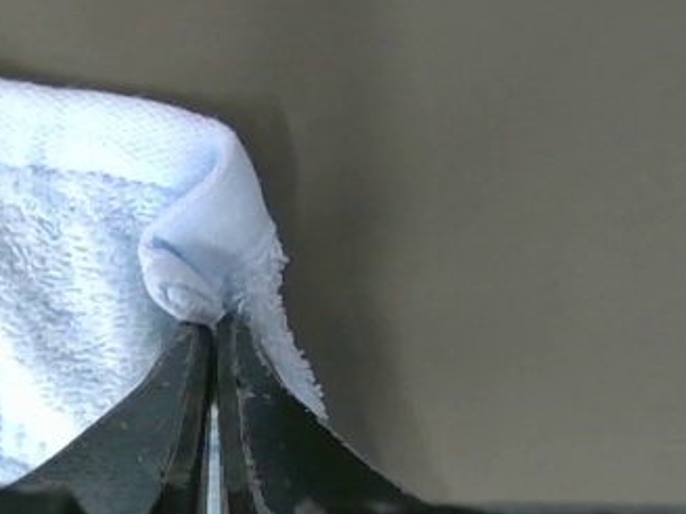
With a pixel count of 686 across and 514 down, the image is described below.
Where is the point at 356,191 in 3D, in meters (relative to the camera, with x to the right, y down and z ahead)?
(0.002, -0.011, 0.139)

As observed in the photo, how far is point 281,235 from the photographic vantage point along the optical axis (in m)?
0.143

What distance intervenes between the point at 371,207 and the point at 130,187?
0.043 m

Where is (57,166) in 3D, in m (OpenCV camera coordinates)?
(-0.052, -0.016, 0.143)

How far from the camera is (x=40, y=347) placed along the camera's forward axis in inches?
5.88

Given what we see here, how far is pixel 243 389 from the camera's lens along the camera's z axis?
0.347ft

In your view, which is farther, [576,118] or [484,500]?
[484,500]

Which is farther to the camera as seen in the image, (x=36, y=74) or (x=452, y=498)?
(x=452, y=498)

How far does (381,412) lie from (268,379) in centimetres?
4.6

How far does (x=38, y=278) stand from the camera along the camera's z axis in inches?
5.80

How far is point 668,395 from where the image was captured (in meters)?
0.147

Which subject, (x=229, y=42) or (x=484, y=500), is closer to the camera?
(x=229, y=42)

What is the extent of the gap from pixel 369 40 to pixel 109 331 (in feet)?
0.229

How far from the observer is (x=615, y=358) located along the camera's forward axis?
145 mm

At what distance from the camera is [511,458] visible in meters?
0.154

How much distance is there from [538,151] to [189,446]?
0.248 ft

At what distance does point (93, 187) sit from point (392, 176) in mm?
53

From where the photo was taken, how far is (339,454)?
3.47 inches

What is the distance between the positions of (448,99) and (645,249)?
0.040 metres

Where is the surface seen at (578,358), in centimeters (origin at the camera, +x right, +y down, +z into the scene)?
(3.9, 1.7, 14.6)

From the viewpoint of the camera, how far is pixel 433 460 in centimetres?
15.6
